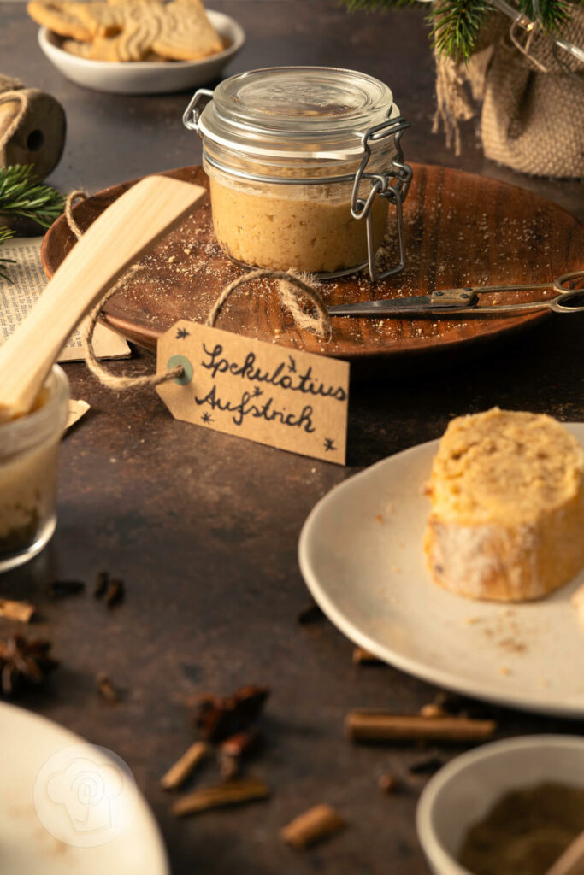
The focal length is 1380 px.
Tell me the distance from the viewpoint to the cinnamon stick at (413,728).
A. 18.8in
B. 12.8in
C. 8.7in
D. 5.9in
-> A
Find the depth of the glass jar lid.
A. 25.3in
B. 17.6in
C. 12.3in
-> A
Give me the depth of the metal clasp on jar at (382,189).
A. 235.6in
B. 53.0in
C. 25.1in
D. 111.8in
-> C
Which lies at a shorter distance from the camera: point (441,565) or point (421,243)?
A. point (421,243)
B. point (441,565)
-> B
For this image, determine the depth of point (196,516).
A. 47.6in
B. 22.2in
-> B
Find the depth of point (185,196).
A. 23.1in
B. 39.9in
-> A
